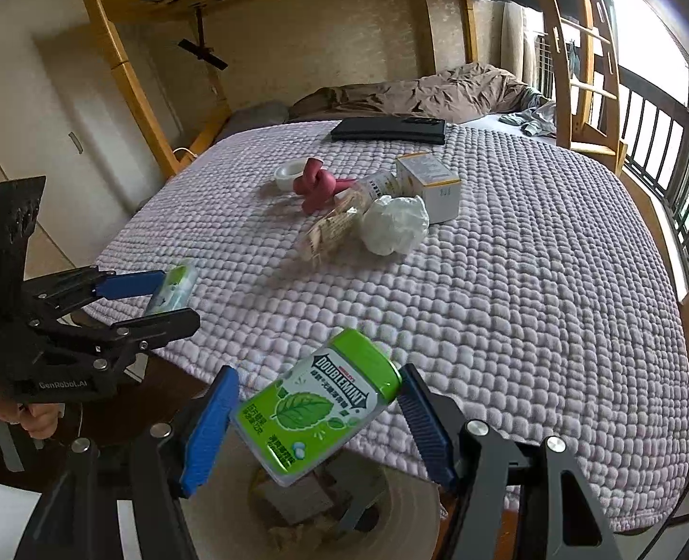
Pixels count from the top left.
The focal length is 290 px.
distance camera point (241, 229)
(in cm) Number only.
27.6
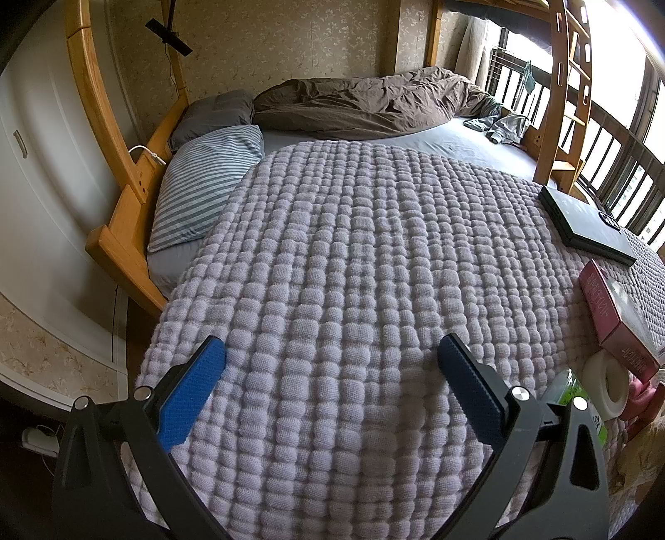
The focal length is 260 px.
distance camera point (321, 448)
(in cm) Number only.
8.0
